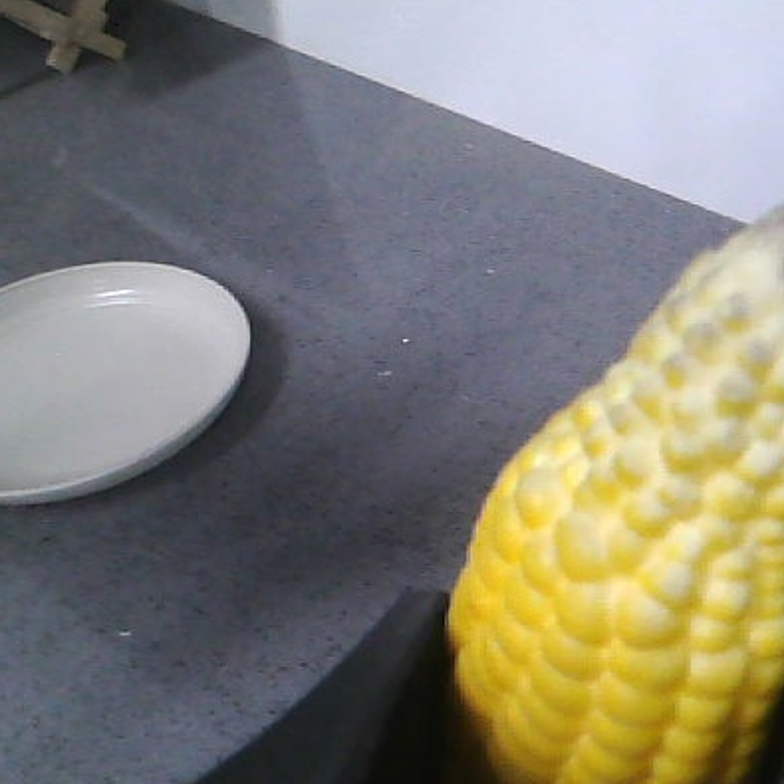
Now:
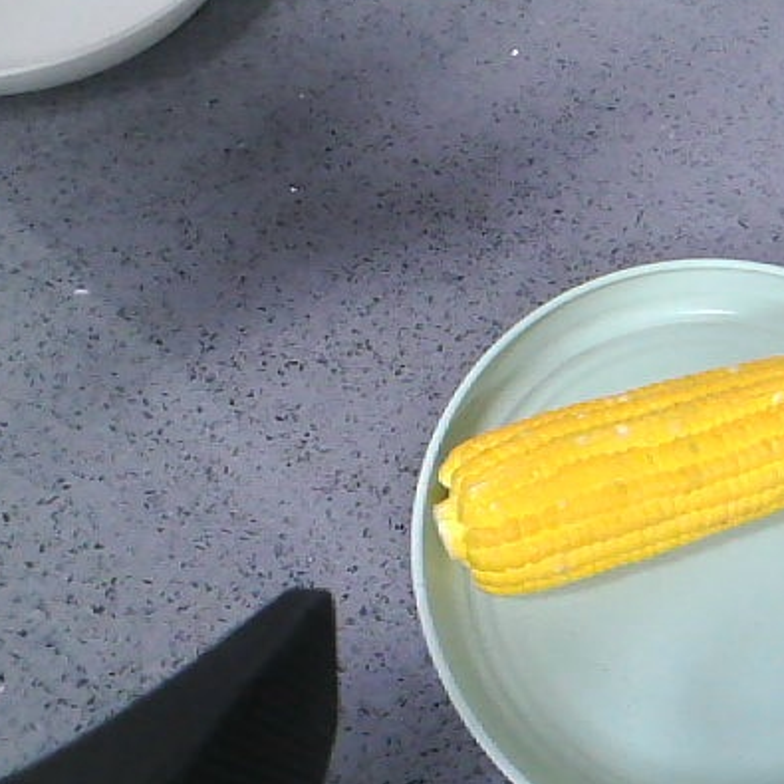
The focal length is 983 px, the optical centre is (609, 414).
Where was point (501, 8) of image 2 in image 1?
[435, 393]
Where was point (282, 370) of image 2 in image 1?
[274, 674]
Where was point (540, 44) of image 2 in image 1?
[465, 413]
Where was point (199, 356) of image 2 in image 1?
[212, 671]
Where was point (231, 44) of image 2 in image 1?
[239, 441]
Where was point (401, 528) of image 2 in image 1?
out of view
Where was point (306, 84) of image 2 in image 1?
[294, 462]
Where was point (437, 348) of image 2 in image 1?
hidden
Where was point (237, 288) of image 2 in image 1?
[240, 617]
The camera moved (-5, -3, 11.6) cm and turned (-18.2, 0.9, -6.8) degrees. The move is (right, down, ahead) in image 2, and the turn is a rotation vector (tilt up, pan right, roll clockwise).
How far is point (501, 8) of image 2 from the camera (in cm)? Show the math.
In image 1: (435, 393)
Lens distortion: small
Without the rotation = (435, 393) rotated by (18.2, -0.9, 6.8) degrees = (431, 44)
Parallax in x = 431 - 501 = -70 px
Pixels from centre = 431 - 609 = -178 px
Depth = (focal length * move right - pixels from centre * move ahead) / parallax = (983 * (-5) - (-178) * 11.6) / (-70) = (-4915 - (-2064.8)) / (-70) = -2850.2 / (-70) = 40.7 cm
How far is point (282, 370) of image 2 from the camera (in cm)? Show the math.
In image 1: (274, 674)
Lens distortion: small
Without the rotation = (274, 674) rotated by (18.2, -0.9, 6.8) degrees = (256, 316)
Parallax in y = 316 - 370 = -54 px
Pixels from centre = 316 - 414 = -98 px
Depth = (focal length * move down - pixels from centre * move ahead) / parallax = (983 * (-3) - (-98) * 11.6) / (-54) = (-2949 - (-1136.8)) / (-54) = -1812.2 / (-54) = 33.6 cm
